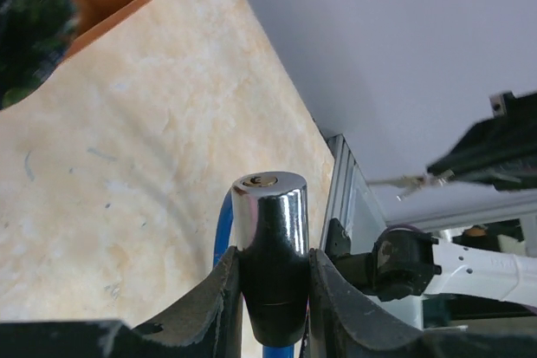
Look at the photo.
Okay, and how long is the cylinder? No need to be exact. approximately 6 cm
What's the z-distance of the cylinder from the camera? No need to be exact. approximately 11 cm
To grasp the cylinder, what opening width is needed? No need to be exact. approximately 2 cm
